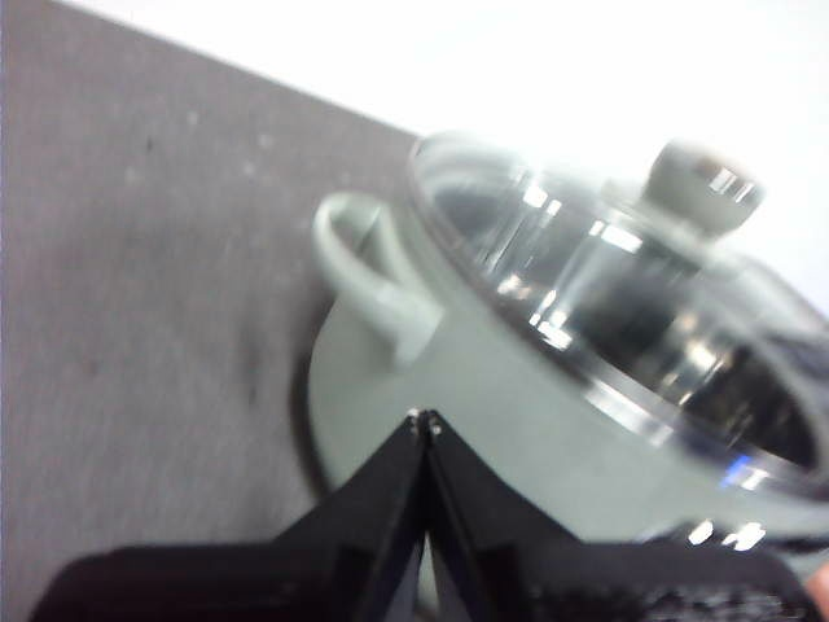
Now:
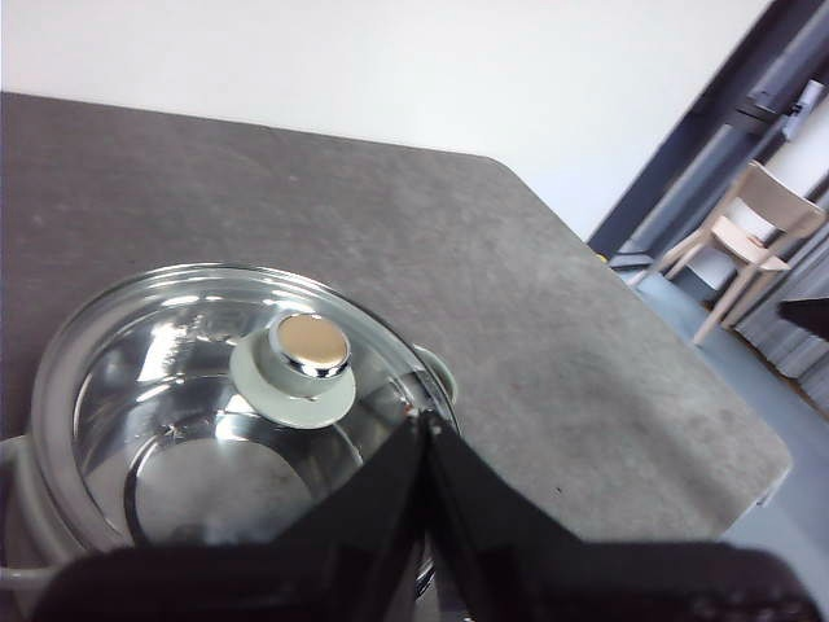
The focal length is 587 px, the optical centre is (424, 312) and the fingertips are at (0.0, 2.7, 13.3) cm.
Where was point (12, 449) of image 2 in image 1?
[375, 213]
